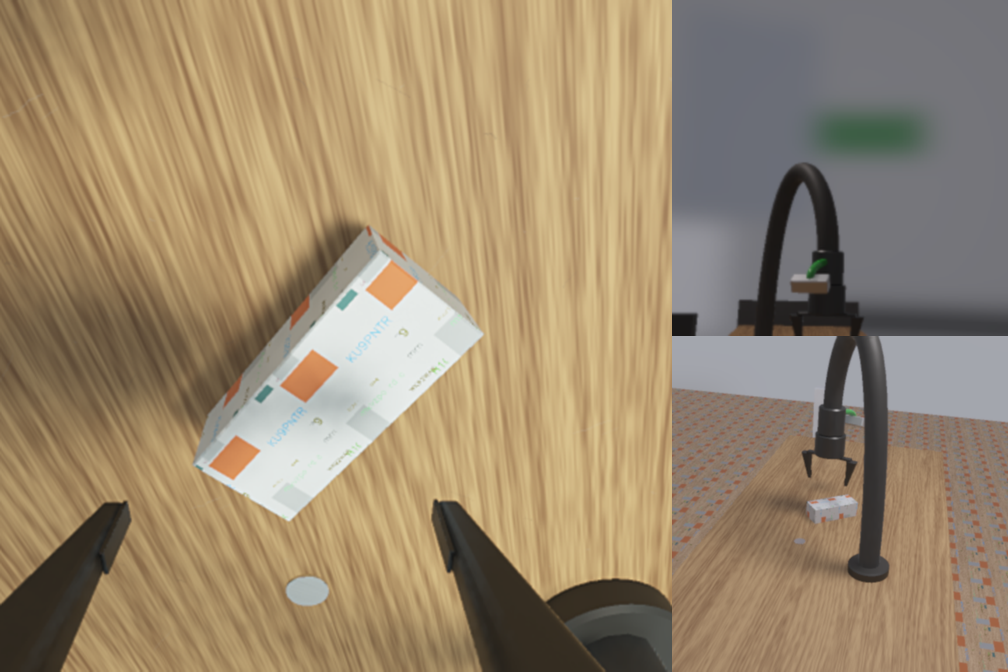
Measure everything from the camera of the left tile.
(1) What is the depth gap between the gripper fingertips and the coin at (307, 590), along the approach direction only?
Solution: 96 mm
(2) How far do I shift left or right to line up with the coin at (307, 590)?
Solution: 8 mm to the right
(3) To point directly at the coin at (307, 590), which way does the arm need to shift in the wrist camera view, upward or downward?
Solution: down
